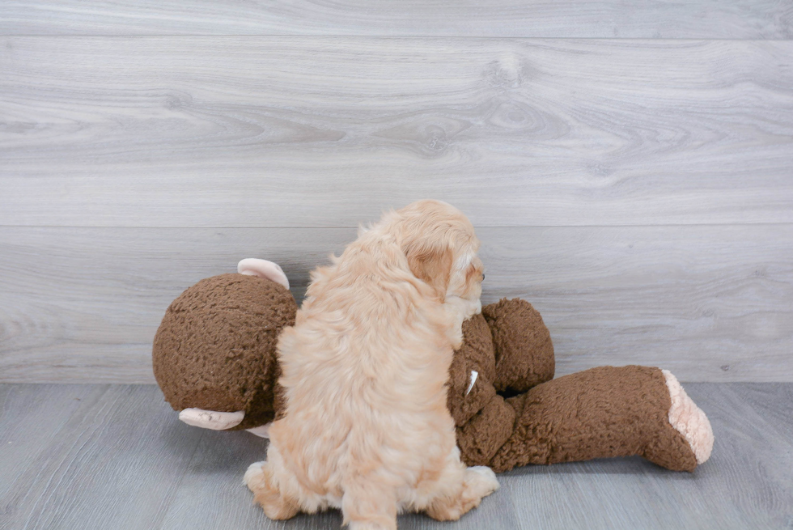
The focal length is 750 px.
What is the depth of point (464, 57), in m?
0.770
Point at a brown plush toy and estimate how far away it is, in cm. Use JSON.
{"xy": [481, 380], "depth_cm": 70.8}
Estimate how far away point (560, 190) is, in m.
0.804
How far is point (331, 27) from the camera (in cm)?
76.5
